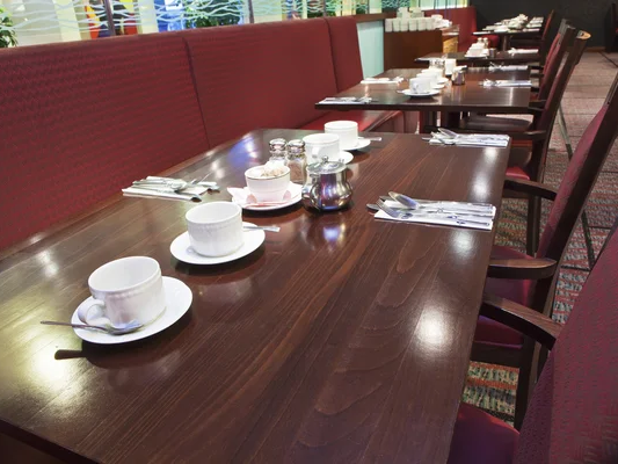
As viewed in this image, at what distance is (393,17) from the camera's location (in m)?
6.22

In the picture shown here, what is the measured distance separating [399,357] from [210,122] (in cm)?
207

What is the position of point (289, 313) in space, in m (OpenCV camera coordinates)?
(-0.03, 0.11, 0.69)

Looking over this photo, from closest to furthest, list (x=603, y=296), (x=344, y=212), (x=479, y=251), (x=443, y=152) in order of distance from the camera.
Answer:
(x=603, y=296) → (x=479, y=251) → (x=344, y=212) → (x=443, y=152)

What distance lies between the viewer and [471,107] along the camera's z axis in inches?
83.3

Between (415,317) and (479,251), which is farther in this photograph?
(479,251)

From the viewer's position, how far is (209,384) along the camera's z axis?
0.57 meters

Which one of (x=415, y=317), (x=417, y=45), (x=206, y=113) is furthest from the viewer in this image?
(x=417, y=45)

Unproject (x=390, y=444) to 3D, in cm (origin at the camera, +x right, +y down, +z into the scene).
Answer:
(8, 20, 48)

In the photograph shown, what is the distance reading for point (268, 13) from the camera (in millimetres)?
3718

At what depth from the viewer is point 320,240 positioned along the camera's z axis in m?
0.91

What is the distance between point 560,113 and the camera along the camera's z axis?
5.49m

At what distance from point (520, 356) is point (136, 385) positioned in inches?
31.9

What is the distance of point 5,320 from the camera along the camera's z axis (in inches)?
28.6

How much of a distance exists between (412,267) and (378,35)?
577 cm

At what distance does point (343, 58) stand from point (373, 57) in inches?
74.1

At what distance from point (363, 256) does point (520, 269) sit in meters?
0.33

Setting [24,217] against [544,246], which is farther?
[24,217]

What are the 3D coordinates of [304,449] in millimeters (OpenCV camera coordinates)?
(-5, 211, 481)

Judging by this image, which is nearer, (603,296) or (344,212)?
(603,296)

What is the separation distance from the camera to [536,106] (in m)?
2.65

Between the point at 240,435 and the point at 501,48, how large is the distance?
8.95m

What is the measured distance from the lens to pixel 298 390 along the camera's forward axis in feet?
1.82
